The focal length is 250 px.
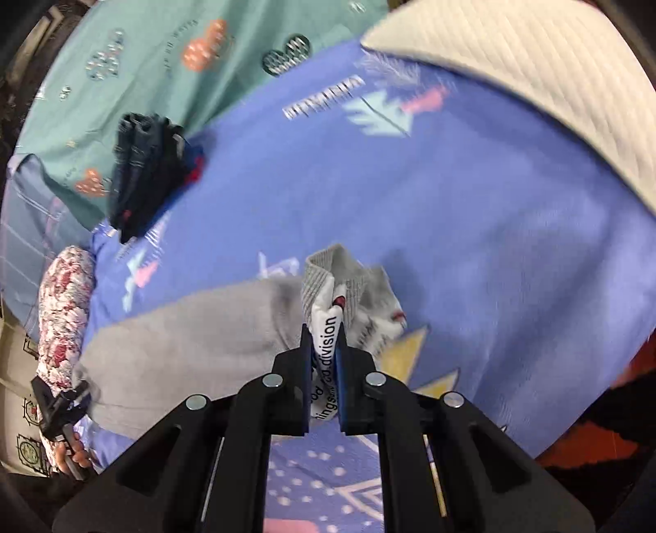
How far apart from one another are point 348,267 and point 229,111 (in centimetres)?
63.4

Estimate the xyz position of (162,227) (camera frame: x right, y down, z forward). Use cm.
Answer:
(-37.0, -9.1, 48.3)

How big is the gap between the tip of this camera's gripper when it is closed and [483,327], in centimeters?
9.9

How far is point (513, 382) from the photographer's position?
10.5 cm

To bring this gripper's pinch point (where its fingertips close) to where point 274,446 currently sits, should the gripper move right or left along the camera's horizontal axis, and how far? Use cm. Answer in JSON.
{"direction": "left", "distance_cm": 3.6}

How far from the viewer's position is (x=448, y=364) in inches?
5.31

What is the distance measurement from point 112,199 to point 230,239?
0.378 m

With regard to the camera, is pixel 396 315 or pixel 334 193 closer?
pixel 396 315

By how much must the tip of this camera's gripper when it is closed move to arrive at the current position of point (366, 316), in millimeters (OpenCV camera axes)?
(24, -7, 23)

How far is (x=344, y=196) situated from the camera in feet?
0.890

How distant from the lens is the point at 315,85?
0.448 meters

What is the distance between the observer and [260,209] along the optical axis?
0.334m

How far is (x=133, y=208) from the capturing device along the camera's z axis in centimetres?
43.4

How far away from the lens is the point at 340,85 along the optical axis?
41.9 cm

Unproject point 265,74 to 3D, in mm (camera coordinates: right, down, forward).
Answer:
(-168, -544, 544)

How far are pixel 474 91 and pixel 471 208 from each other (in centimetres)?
23.7

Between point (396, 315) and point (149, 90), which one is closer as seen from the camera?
point (396, 315)

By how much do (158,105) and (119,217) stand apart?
341mm

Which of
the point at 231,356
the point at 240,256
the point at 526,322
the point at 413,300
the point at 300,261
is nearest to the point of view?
the point at 526,322

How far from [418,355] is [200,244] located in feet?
1.162

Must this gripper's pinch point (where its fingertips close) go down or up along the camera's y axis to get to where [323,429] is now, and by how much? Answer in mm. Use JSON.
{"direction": "down", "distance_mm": 68}

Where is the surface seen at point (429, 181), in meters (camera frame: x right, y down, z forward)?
(0.103, -0.086, 0.226)

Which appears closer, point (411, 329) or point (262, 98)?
point (411, 329)

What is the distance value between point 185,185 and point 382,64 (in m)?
0.511

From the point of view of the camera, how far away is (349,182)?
0.917 ft

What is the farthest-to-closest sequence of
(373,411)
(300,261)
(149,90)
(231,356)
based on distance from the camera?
1. (149,90)
2. (300,261)
3. (231,356)
4. (373,411)

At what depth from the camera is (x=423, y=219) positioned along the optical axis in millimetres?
206
